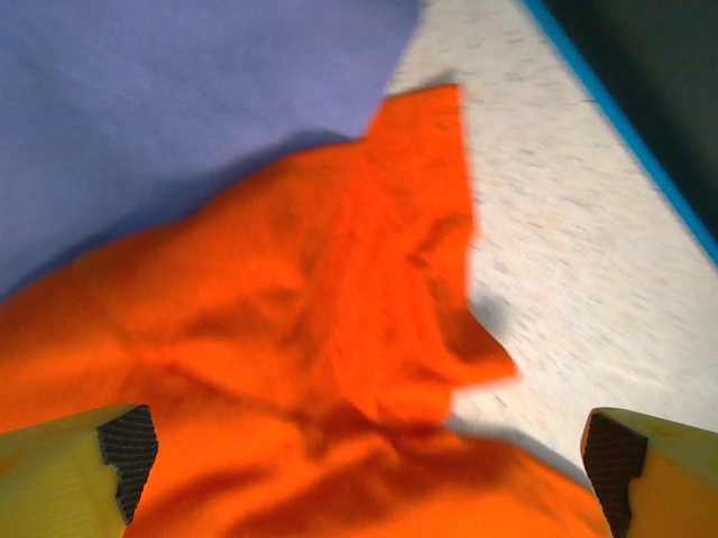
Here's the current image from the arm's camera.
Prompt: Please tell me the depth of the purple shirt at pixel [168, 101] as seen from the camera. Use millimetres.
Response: Roughly 120 mm.

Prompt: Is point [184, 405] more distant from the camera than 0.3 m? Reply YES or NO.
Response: NO.

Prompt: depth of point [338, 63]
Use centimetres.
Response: Roughly 13.4 cm.

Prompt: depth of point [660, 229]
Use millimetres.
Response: Roughly 285 mm.

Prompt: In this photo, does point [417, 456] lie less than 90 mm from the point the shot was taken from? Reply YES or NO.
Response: NO.

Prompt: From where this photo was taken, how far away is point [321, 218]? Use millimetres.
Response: Roughly 160 mm.

